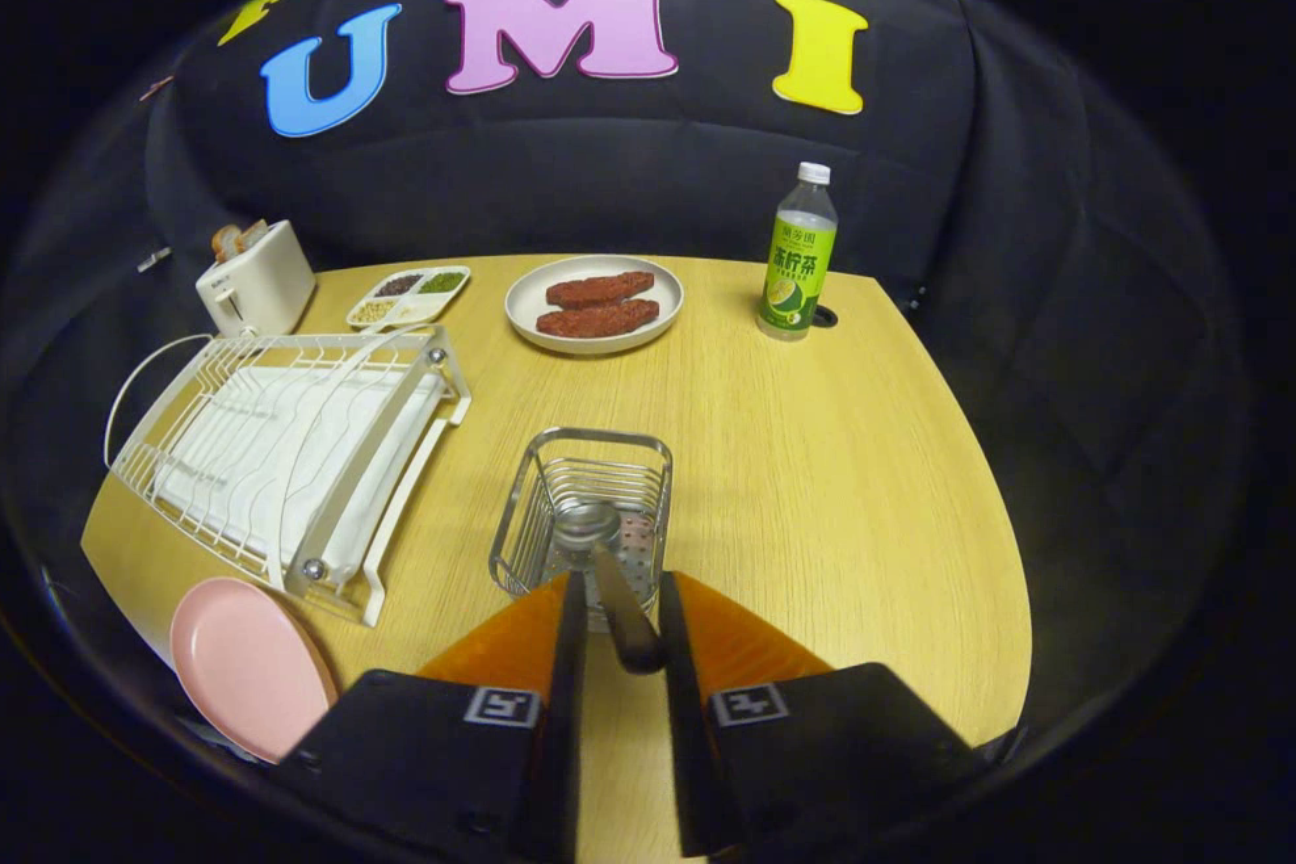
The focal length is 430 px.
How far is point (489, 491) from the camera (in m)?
0.293
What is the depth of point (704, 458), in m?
0.321
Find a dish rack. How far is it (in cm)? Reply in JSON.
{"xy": [280, 445], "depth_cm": 31.0}
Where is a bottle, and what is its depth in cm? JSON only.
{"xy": [805, 225], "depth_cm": 33.4}
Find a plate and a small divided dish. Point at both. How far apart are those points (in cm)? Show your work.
Plate: at (525, 301), depth ≈ 47.1 cm
Small divided dish: at (409, 307), depth ≈ 46.7 cm
Difference in the image plane ≈ 15.1 cm
Depth difference = 47.1 − 46.7 = 0.4 cm
Total distance = √(difference in the image plane² + depth difference²) = √(15.1² + 0.4²) = 15.1 cm
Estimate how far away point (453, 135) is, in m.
0.479
